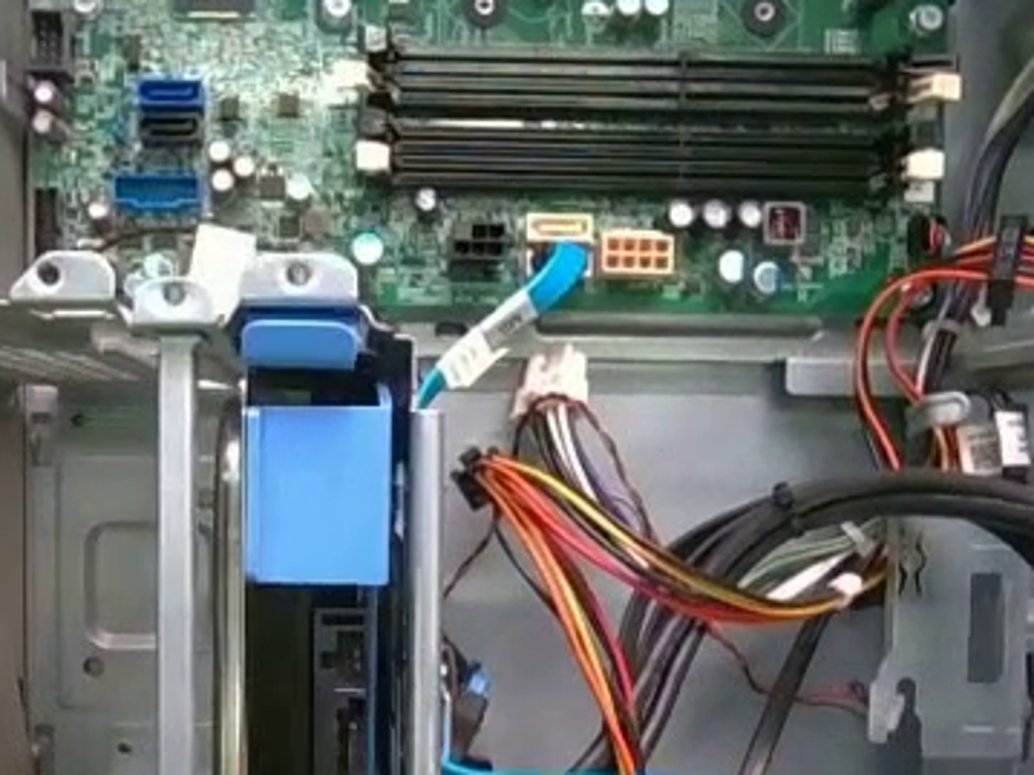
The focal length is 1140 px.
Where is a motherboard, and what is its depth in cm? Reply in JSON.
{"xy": [436, 44], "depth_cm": 31.1}
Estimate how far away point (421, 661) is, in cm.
18.5
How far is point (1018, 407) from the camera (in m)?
0.28
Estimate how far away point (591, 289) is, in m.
0.32
